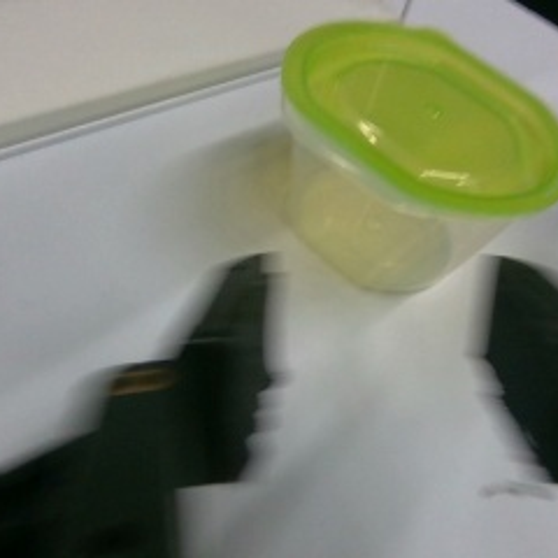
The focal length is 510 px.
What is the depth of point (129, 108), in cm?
21.2
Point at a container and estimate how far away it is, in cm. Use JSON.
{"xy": [433, 156], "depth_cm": 16.1}
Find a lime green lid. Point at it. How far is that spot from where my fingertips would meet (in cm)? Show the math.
Where the fingertips would meet: at (375, 312), depth ≈ 11.4 cm
Lime green lid: at (405, 101), depth ≈ 18.0 cm
Forward = object depth − fingertip depth = 18.0 − 11.4 = 6.6 cm
Right of the fingertips ≈ 1.6 cm
Down from the fingertips ≈ -7.1 cm
Total distance = √(forward² + right² + down²) = √(6.6² + 1.6² + (-7.1)²) = 9.8 cm
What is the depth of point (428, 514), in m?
0.148
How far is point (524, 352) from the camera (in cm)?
8.4
